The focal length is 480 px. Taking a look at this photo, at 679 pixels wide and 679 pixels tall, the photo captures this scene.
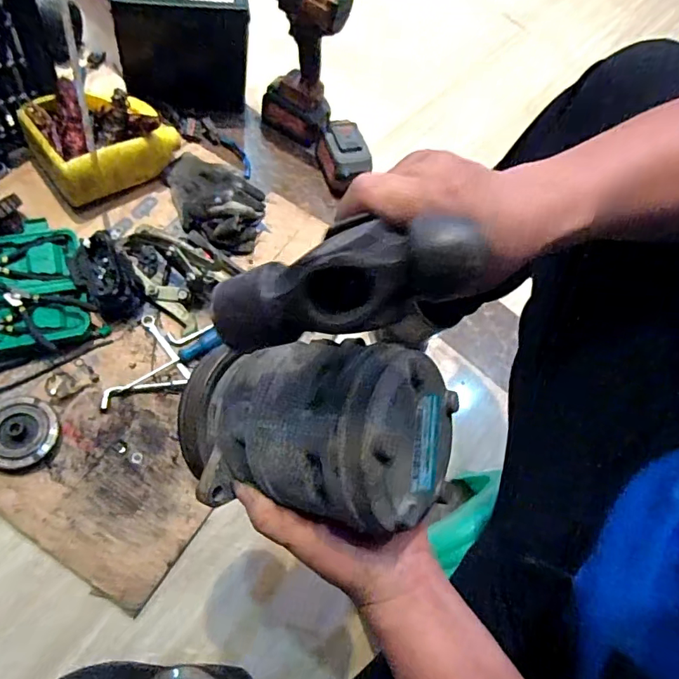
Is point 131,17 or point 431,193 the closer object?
point 431,193

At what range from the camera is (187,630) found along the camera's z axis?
22.50 inches

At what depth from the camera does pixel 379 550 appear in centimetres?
28.2

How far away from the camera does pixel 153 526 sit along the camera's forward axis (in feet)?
2.033

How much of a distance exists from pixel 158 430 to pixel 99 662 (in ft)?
0.986

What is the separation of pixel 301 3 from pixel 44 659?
1038 millimetres

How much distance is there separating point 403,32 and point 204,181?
0.737m

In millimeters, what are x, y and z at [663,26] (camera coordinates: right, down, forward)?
(1024, -992, 1705)

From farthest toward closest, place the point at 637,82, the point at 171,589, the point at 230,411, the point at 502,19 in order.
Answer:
the point at 502,19 → the point at 171,589 → the point at 637,82 → the point at 230,411

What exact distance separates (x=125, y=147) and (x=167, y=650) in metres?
0.751

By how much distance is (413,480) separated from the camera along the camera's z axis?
261 mm

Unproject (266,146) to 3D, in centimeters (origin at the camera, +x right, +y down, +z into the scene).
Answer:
(-15.1, -38.2, 97.1)

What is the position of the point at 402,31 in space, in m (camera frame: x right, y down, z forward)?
(0.149, -0.765, 1.267)

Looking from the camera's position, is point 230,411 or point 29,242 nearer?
point 230,411

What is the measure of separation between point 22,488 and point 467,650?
24.06 inches

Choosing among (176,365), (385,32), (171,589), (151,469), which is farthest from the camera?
(385,32)

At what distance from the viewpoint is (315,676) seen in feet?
1.899

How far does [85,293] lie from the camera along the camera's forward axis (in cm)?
71.4

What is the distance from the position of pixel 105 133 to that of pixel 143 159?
0.228ft

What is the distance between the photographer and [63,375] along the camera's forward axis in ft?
2.224

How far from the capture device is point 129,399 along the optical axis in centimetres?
68.4

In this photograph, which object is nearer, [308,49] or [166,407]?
[166,407]

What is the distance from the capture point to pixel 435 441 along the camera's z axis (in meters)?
0.278
